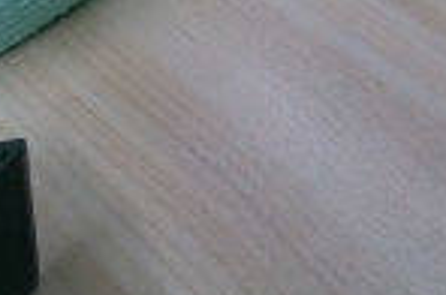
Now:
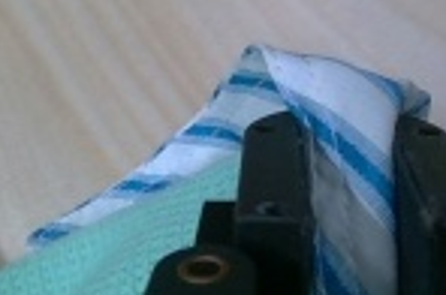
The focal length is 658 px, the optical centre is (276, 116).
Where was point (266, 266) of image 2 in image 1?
on the gripper
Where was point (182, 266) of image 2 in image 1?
on the gripper
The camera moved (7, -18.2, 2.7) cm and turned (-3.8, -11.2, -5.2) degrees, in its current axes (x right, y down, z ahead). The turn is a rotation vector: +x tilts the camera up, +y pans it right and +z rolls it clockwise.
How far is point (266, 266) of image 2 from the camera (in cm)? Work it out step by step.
In image 1: it moves with the camera, so can't triangulate
Depth: about 7.3 cm
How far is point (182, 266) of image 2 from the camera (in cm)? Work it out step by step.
In image 1: it moves with the camera, so can't triangulate
Depth: about 7.0 cm
